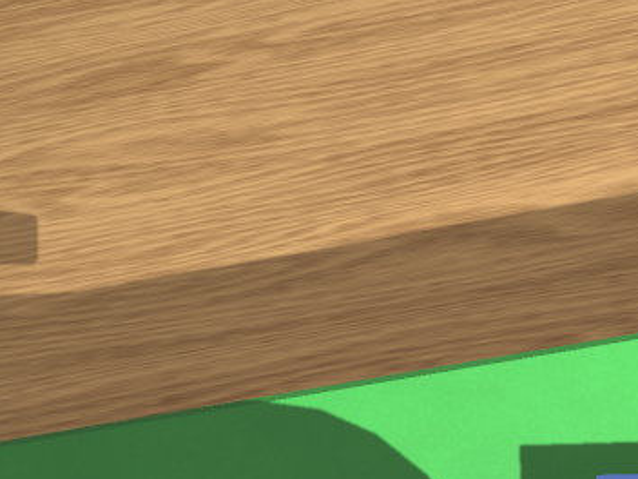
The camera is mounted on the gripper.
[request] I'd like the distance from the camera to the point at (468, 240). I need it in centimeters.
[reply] 120.2 centimeters.
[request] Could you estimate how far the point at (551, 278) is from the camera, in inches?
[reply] 45.8 inches.
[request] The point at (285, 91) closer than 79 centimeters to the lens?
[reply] No.
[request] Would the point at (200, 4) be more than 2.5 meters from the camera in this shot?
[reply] No.
